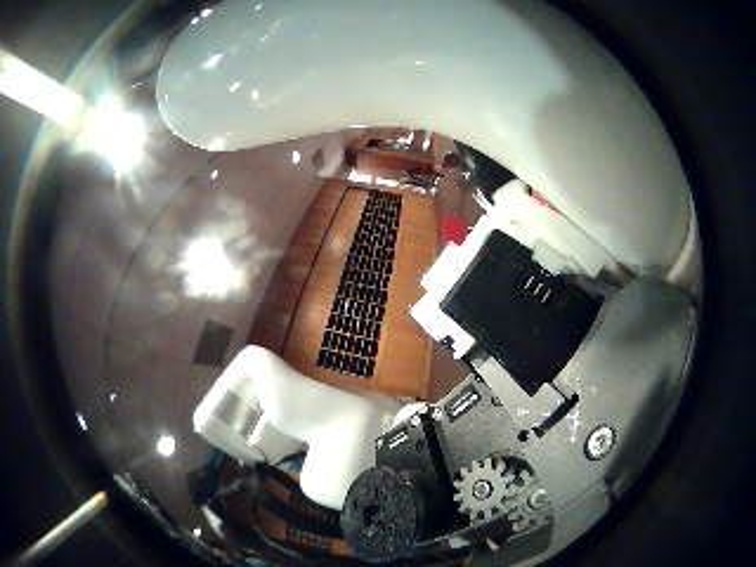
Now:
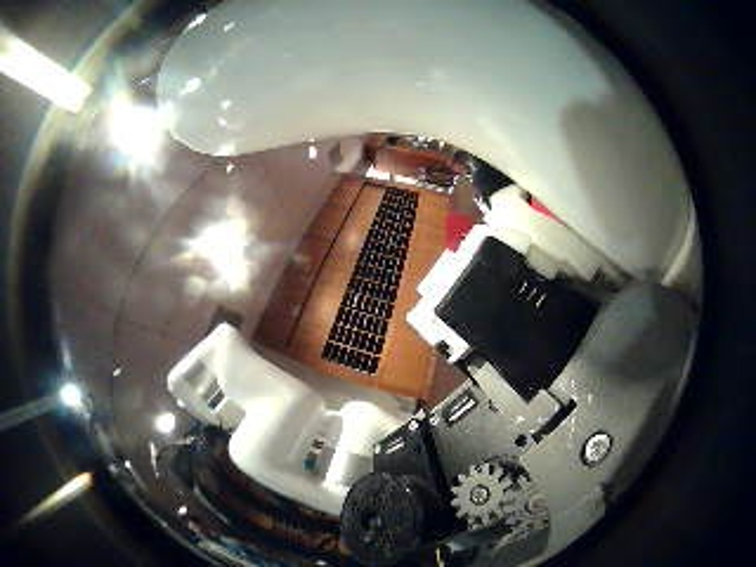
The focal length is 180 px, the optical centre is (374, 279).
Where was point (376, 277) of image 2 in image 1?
[365, 280]
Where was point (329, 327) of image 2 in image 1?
[322, 333]
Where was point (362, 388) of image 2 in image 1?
[360, 391]
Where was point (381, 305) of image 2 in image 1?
[372, 308]
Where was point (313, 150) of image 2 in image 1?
[296, 154]
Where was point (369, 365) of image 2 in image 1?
[366, 367]
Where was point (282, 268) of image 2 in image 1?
[270, 275]
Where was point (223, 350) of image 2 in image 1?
[267, 376]
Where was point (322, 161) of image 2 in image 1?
[305, 166]
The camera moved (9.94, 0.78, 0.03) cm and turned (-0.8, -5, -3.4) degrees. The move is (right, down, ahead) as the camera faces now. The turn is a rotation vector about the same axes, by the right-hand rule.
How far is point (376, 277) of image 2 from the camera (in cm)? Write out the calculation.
Same point in image 1: (365, 280)
Lens distortion: small
Without the rotation = (365, 280) rotated by (0.8, 5, 3.4) degrees = (381, 277)
Parallax in x = 381 - 376 = 5 px, too small to triangulate
Depth by eye ~ 337.5 cm
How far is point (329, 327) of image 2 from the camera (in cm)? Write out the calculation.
Same point in image 1: (322, 333)
Lens distortion: small
Without the rotation = (322, 333) rotated by (0.8, 5, 3.4) degrees = (336, 327)
Parallax in x = 336 - 329 = 7 px, too small to triangulate
Depth by eye ~ 303.2 cm
